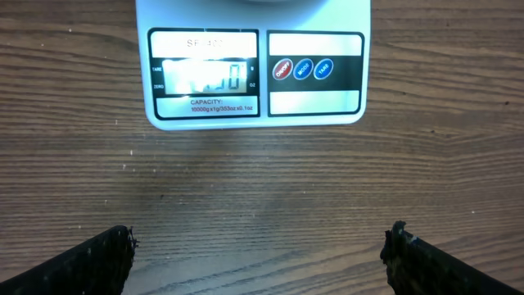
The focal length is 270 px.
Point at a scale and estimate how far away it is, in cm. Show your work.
Location: (255, 62)
Endpoints: (142, 65), (368, 65)
Size in the image = 368 - 142 = 226 px
True size ≈ 15.1 cm
Depth = focal length × true size / size in the image = 270 × 15.1 / 226 = 18.0 cm
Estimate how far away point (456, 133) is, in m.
0.225
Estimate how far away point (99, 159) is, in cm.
18.1
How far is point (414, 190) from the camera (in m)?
0.223
